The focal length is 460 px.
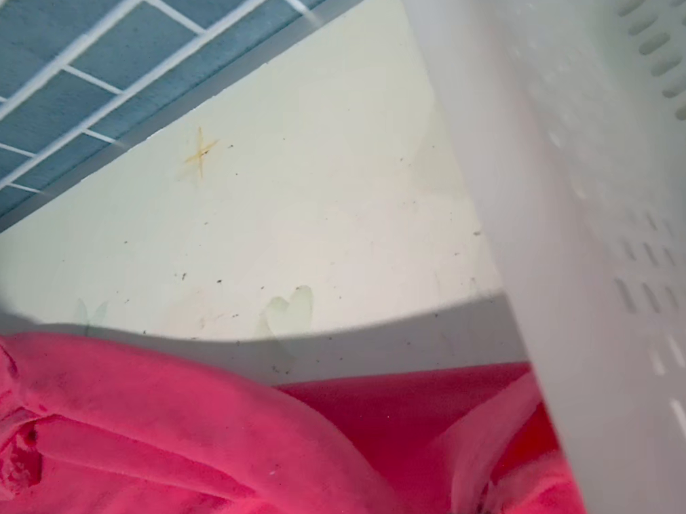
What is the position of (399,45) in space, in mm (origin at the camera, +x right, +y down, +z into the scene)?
(31, -101, 237)

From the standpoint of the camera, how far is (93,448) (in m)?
0.325

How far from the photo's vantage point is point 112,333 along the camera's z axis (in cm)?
35.8

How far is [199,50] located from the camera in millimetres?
349

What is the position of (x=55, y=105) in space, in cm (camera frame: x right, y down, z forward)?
(-20.0, -10.2, 40.5)

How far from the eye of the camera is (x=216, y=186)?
1.028 feet

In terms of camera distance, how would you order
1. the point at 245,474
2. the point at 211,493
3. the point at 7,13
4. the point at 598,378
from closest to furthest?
the point at 598,378 < the point at 245,474 < the point at 211,493 < the point at 7,13

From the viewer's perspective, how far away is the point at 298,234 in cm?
25.9

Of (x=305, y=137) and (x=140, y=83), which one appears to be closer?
(x=305, y=137)

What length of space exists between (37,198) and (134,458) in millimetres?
316

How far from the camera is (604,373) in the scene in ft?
0.186

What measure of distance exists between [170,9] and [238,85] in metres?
0.054

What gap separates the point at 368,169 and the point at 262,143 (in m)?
0.083

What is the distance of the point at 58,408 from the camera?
33.5cm

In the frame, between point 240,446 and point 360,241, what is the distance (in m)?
0.107

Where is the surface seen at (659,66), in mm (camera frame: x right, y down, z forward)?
(115, -66, 146)

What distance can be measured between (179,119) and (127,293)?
11.5cm

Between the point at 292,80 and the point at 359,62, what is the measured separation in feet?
0.161

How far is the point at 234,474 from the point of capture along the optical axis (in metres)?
0.235

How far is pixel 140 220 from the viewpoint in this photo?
14.27 inches

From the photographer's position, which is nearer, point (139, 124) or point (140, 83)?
point (140, 83)

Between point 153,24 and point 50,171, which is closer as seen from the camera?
point 153,24

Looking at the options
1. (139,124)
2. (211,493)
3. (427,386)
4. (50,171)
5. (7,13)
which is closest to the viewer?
(427,386)
